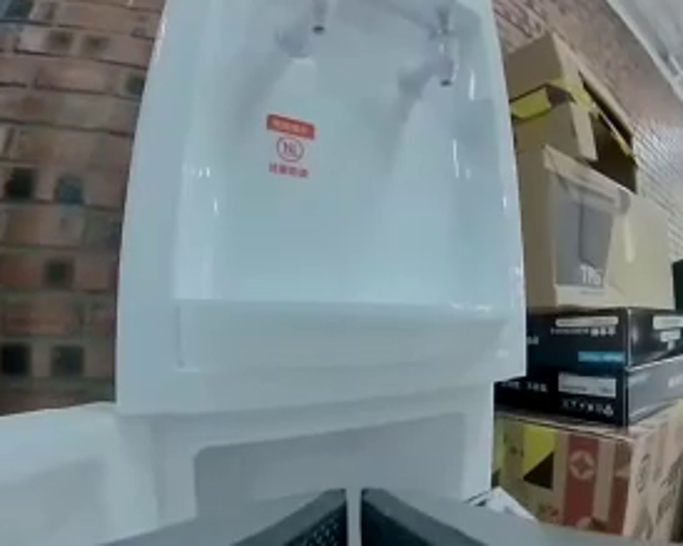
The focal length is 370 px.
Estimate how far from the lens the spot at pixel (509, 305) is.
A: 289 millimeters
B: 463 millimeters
A
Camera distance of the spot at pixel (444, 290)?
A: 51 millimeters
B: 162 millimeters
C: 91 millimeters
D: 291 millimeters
D
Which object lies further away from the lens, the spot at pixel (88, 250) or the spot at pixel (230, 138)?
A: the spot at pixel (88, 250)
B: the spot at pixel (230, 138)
A
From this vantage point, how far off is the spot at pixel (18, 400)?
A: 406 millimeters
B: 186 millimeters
A
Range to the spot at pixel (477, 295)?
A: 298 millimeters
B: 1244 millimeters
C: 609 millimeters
A
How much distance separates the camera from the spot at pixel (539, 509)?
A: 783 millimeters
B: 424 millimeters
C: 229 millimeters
B
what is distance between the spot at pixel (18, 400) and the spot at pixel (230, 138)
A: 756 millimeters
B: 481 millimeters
B
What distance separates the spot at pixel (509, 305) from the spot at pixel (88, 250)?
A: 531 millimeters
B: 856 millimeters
A
